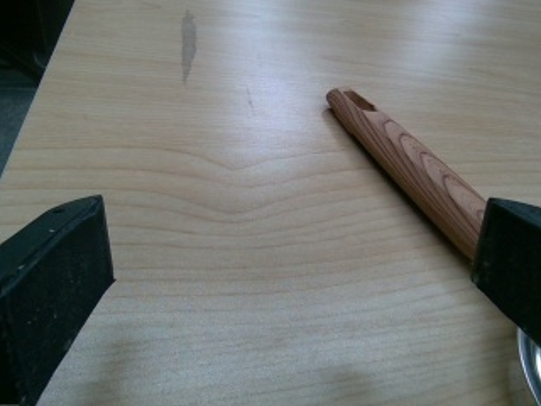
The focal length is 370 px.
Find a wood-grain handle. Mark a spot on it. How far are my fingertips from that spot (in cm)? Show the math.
Where the fingertips would meet: pixel (286, 209), depth ≈ 11.2 cm
Wood-grain handle: pixel (452, 203), depth ≈ 14.5 cm
Ahead = object depth − fingertip depth = 14.5 − 11.2 = 3.3 cm
Right of the fingertips ≈ 6.9 cm
Down from the fingertips ≈ -0.2 cm
Distance = √(ahead² + right² + down²) = √(3.3² + 6.9² + (-0.2)²) = 7.7 cm
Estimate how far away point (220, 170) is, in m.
0.161
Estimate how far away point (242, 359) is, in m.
0.112
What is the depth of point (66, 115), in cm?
17.0
